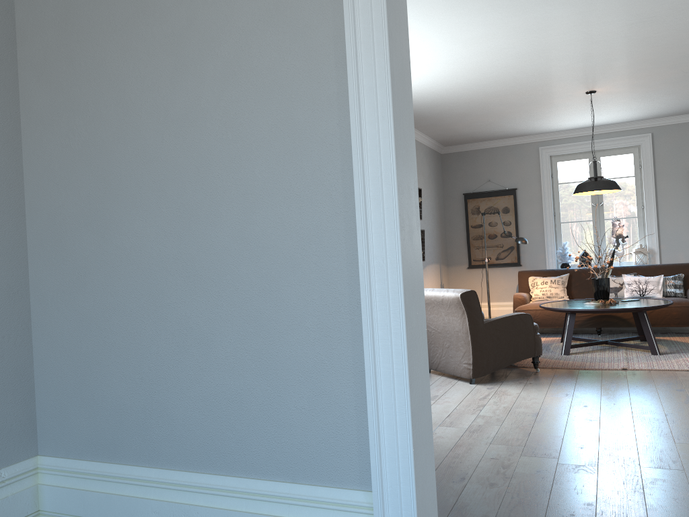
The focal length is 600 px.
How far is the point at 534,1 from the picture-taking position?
3.95 metres

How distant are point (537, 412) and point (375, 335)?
8.54ft

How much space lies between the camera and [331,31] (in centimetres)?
194

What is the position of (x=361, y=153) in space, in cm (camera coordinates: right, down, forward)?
(5, -32, 187)

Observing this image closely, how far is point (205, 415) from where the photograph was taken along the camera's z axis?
2.17 meters

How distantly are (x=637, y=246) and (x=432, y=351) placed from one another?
4.10m

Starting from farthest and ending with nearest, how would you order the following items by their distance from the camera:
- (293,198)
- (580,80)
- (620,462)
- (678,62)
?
1. (580,80)
2. (678,62)
3. (620,462)
4. (293,198)

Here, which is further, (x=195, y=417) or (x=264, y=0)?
(x=195, y=417)

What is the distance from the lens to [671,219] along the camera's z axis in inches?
311

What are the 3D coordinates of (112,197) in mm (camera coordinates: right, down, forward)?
(-907, -223, 2334)

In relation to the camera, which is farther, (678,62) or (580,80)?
(580,80)

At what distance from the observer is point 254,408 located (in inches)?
82.1

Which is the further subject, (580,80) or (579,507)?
(580,80)

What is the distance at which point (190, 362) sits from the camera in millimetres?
2193

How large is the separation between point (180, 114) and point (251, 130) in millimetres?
319

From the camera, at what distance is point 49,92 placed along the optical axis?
246 centimetres

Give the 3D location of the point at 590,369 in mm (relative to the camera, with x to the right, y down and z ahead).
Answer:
(2190, 1020, 5313)

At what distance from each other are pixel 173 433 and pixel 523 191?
738 centimetres

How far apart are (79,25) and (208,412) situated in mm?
1610

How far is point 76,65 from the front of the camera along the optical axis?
240 centimetres

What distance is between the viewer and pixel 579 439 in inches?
134

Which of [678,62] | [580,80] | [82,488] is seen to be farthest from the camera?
[580,80]

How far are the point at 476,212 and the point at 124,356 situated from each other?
23.7ft
